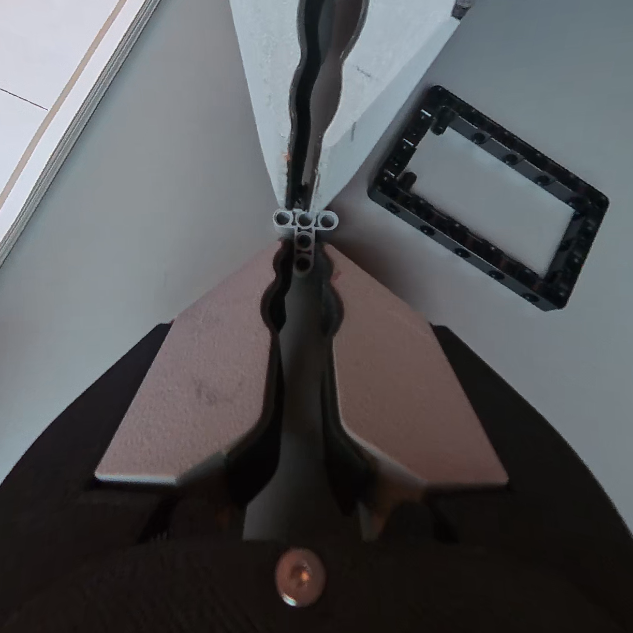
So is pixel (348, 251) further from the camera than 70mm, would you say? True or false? True
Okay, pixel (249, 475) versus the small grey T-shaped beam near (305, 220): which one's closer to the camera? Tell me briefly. That would be pixel (249, 475).
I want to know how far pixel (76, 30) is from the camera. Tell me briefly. 141mm from the camera.
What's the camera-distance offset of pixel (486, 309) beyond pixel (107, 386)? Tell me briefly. Close to 86mm.
